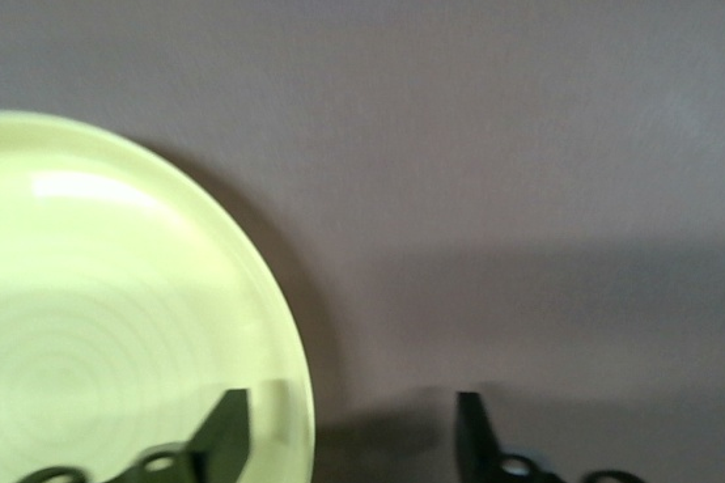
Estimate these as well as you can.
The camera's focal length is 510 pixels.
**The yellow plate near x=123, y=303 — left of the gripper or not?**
yes

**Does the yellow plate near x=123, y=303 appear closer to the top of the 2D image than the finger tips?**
yes

